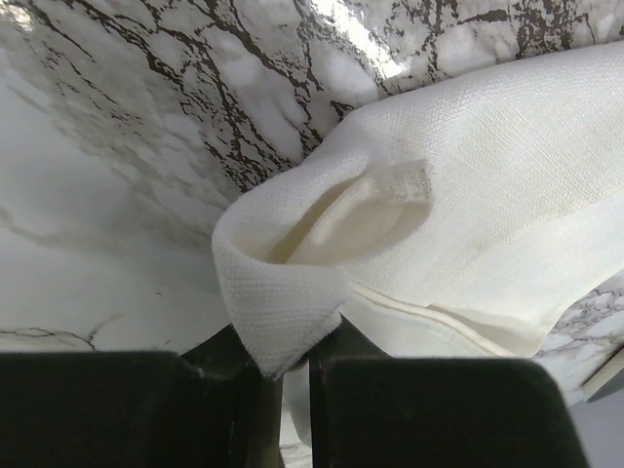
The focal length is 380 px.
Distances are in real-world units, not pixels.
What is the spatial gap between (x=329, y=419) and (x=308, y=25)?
0.09 metres

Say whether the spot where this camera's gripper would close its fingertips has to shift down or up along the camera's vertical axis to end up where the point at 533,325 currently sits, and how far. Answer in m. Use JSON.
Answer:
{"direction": "down", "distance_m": 0.039}

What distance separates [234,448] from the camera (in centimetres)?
5.3

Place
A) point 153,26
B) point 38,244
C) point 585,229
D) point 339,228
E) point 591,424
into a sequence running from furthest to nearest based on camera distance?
point 591,424 → point 585,229 → point 339,228 → point 38,244 → point 153,26

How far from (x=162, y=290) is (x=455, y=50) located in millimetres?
119

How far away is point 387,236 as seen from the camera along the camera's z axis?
141 mm

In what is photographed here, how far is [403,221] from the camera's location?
0.14 meters

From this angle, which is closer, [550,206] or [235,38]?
[235,38]

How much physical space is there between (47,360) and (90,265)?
9.3 cm

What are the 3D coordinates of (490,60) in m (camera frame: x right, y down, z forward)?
(0.052, -0.052, 0.111)

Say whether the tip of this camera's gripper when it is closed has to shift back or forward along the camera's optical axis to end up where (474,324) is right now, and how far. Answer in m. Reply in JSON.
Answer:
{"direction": "forward", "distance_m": 0.079}

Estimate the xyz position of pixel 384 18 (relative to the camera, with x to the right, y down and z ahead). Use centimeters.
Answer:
(1.7, -5.4, 9.2)

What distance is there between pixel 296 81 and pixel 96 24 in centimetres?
4.4

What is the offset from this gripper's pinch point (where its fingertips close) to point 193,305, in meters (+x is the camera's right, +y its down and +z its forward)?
(-0.040, 0.007, -0.005)

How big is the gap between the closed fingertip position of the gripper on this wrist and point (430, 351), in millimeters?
121

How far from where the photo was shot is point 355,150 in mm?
108

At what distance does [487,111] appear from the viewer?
11.7cm

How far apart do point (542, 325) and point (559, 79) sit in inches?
7.67

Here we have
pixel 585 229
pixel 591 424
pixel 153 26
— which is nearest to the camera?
pixel 153 26

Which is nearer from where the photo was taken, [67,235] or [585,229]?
[67,235]

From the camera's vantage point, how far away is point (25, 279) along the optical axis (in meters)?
0.11

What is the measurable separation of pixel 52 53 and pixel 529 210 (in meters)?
0.17

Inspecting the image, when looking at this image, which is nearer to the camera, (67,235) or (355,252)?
(67,235)

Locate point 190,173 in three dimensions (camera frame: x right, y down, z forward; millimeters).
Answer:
(-34, -18, 105)

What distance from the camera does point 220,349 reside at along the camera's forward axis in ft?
0.26

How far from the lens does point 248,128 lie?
0.331 feet

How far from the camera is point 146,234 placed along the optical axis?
0.11 metres
